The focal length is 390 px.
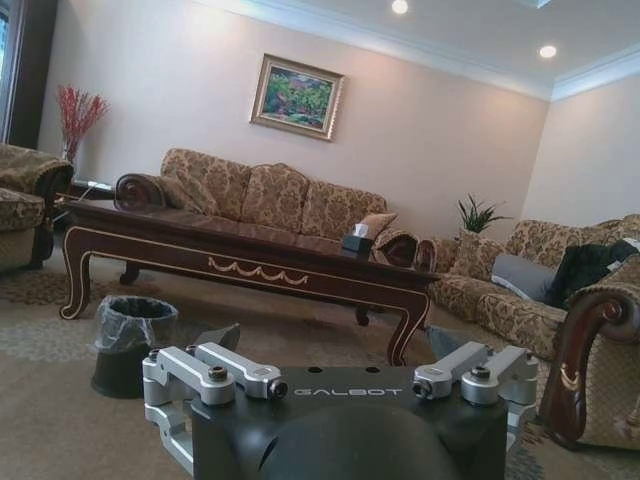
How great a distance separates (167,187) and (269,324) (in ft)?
4.466

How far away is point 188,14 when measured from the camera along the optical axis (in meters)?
3.469

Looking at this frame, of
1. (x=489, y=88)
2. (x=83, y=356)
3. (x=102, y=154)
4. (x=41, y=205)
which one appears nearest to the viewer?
(x=83, y=356)

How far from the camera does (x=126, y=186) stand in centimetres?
272.1

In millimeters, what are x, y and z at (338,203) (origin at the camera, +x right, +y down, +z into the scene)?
(205, -349, 3511)

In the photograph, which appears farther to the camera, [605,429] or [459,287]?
[459,287]

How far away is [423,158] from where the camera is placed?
153.11 inches

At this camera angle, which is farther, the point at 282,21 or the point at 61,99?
the point at 282,21

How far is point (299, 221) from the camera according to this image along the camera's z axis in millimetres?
3495

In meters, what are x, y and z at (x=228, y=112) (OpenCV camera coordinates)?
(-0.807, -1.206, 3.617)

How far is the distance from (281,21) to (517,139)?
261.7 cm

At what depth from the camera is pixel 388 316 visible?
2.845m

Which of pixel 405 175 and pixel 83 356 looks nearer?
pixel 83 356

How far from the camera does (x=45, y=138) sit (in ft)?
11.217

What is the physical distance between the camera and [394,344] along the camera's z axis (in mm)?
1893

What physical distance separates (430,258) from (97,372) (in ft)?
7.285

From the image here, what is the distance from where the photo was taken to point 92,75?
342.1cm

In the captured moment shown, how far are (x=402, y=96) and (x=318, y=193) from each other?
1318mm

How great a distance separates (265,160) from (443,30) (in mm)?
2000

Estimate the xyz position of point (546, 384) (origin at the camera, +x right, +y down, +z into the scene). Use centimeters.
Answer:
(94.7, 58.3, 158.9)

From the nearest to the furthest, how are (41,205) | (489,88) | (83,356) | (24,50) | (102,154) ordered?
(83,356) < (41,205) < (24,50) < (102,154) < (489,88)

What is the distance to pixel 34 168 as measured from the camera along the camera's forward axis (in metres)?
2.079

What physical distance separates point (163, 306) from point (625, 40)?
3940 mm
